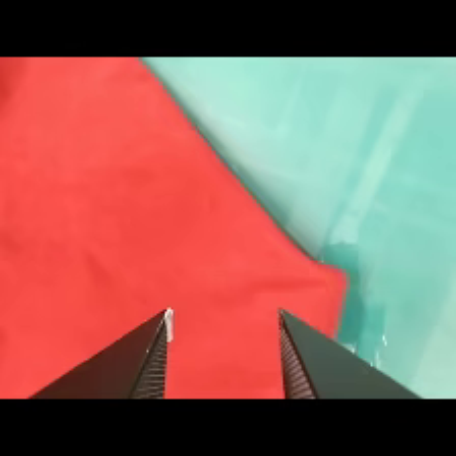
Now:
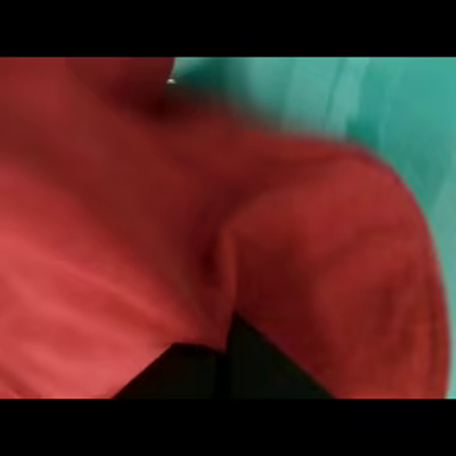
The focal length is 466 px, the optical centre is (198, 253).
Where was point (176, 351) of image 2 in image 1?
on the gripper
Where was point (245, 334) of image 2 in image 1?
on the gripper
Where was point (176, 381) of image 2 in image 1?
on the gripper
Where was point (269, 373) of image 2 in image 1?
on the gripper
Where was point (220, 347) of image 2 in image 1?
on the gripper
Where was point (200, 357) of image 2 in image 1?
on the gripper
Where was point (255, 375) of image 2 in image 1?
on the gripper
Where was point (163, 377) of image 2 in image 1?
on the gripper
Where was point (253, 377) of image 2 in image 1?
on the gripper
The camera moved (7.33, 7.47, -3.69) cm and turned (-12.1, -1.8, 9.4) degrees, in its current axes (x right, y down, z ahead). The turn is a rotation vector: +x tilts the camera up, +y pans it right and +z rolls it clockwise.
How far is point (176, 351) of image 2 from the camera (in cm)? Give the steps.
In image 1: it moves with the camera, so can't triangulate
Estimated depth ≈ 12.9 cm
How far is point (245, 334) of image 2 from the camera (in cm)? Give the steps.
In image 1: it moves with the camera, so can't triangulate
Estimated depth ≈ 14.0 cm
